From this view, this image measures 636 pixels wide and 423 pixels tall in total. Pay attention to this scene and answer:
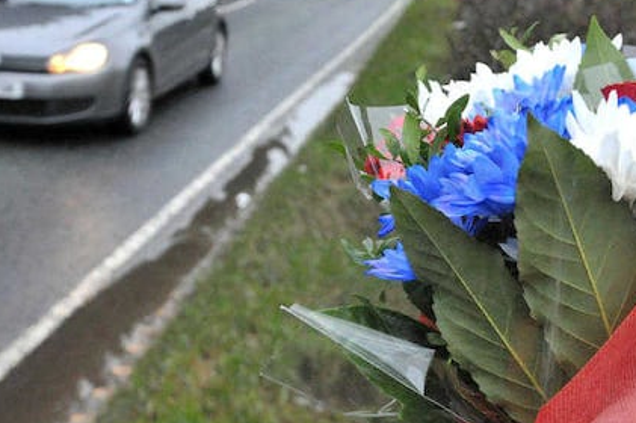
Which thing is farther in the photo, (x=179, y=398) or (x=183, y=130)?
(x=183, y=130)

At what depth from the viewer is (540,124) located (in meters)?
0.97

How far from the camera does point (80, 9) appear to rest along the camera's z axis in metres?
8.21

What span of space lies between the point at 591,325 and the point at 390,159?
0.37 metres

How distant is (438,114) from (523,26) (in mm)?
3780

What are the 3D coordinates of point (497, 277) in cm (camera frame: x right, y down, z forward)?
(21, 8, 107)

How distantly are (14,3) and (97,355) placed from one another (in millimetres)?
4898

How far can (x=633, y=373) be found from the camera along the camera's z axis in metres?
0.99

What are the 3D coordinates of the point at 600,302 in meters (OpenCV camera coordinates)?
(0.31, 0.10, 1.02)

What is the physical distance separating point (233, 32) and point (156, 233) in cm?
965

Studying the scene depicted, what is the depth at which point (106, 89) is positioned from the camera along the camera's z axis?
784cm

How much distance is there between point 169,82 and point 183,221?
324cm

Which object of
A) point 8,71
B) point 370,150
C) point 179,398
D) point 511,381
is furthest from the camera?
point 8,71

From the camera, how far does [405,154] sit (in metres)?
1.21

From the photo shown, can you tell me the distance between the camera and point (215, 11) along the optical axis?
10701mm

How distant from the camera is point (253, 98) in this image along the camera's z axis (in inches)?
412

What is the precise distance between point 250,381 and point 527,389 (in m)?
3.06

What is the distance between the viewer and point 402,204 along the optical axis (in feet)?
3.50

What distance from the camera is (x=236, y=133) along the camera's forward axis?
8866 mm

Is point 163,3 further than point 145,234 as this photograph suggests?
Yes

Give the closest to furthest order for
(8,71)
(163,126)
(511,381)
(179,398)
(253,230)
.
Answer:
(511,381)
(179,398)
(253,230)
(8,71)
(163,126)

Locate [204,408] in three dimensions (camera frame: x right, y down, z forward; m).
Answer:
(-0.47, 0.81, 3.82)
